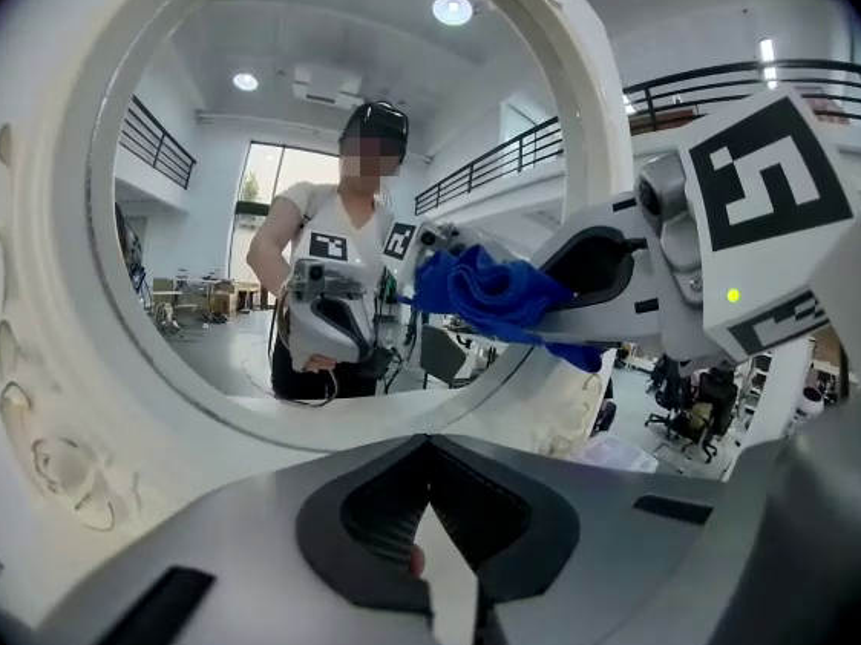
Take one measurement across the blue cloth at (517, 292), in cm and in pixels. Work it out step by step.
True size ~ 4.6 cm
Opposite edges: (501, 339), (528, 264)
Apparent size = sqrt((528 - 501)**2 + (339 - 264)**2) = 80 px
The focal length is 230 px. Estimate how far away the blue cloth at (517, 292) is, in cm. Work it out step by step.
Distance = focal length * true size / apparent size = 230 * 4.6 / 80 = 13.2 cm
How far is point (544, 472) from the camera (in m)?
0.063
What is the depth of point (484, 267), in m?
0.125
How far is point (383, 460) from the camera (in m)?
0.079
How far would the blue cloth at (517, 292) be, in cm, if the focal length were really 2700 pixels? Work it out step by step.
Distance = focal length * true size / apparent size = 2700 * 4.6 / 80 = 155.2 cm
